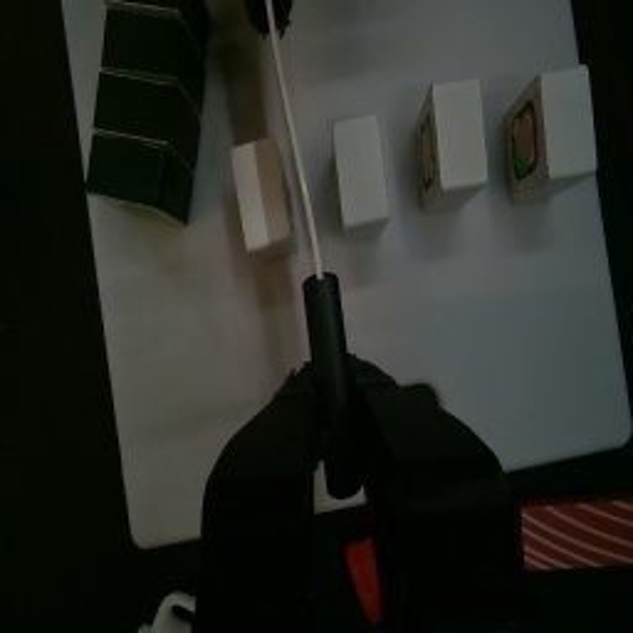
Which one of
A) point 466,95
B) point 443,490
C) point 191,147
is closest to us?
point 443,490

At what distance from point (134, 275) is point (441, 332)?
165 mm

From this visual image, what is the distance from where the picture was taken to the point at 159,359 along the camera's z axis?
0.208 meters

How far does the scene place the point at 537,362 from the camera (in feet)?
0.652

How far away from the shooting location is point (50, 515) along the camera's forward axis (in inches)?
8.33

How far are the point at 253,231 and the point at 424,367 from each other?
0.101 meters

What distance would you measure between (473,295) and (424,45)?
0.102 metres

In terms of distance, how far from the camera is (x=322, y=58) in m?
0.205

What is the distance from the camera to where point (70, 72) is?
0.711 feet

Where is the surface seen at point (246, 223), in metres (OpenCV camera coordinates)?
(-0.032, -0.030, 0.170)

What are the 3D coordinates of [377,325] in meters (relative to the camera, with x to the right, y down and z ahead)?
(0.030, 0.004, 0.203)

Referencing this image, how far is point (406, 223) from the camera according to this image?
20.2cm

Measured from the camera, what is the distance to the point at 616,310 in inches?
7.84

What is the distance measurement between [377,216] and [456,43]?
96 mm

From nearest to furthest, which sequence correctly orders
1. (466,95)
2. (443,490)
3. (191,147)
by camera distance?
(443,490), (466,95), (191,147)

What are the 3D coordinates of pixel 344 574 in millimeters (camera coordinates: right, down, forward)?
(14, 102, 202)

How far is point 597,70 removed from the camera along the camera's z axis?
20.3 cm

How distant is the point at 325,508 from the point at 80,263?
0.168 meters

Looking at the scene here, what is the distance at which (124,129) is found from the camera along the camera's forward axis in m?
0.173

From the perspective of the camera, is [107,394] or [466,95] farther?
[107,394]

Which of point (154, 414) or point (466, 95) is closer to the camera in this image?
point (466, 95)

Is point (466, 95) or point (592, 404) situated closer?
point (466, 95)

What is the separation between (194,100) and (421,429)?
170mm
